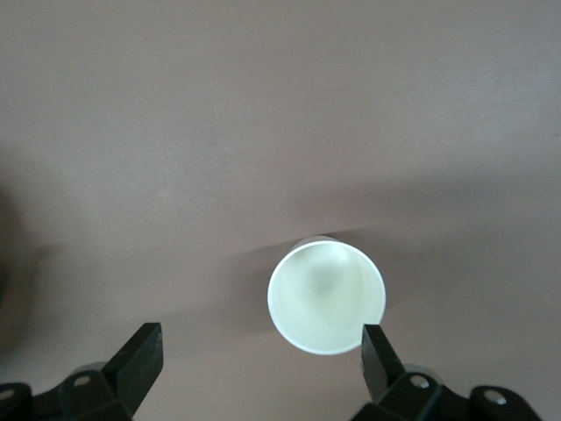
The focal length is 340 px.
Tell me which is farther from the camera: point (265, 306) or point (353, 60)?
point (265, 306)

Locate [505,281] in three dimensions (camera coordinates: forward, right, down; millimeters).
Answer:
(301, 198, 60)

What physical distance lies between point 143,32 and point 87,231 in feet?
0.596

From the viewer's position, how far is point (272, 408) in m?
0.318

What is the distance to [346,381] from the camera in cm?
31.3

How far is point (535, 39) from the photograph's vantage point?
0.281 m

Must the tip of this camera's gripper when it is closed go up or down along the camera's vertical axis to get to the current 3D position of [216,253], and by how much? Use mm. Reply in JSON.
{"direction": "up", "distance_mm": 27}

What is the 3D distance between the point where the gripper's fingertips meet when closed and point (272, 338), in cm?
15.6

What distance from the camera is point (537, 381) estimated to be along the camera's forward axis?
1.013 ft

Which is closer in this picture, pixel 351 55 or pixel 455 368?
pixel 351 55

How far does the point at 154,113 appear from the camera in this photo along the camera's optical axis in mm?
295

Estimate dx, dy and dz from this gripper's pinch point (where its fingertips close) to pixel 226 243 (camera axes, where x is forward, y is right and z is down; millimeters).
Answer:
(140, -40, -36)

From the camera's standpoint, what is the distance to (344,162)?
0.294m

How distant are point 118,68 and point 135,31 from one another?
35 mm

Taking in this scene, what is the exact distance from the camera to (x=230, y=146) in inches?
11.64

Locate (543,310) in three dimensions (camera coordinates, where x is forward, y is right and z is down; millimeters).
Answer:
(302, 234, 87)

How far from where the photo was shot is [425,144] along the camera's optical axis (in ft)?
0.955

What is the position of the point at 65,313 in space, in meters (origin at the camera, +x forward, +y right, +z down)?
(0.314, -0.204, 0.093)

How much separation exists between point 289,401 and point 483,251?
0.223 meters

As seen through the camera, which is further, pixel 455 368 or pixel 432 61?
pixel 455 368

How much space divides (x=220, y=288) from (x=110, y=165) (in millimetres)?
147

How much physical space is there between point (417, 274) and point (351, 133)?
0.138 metres

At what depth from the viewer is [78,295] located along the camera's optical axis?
31.2 cm

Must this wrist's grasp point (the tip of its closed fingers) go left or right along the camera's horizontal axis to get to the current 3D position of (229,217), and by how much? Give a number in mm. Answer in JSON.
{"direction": "left", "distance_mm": 38}

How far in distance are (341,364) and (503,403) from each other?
23.5 centimetres
